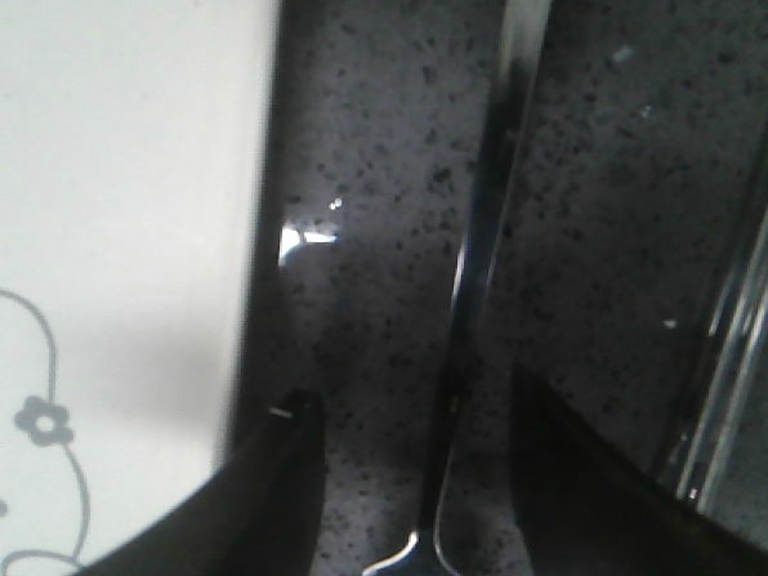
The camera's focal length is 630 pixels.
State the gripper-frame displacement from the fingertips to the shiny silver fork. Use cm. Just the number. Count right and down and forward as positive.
0, 4, 1

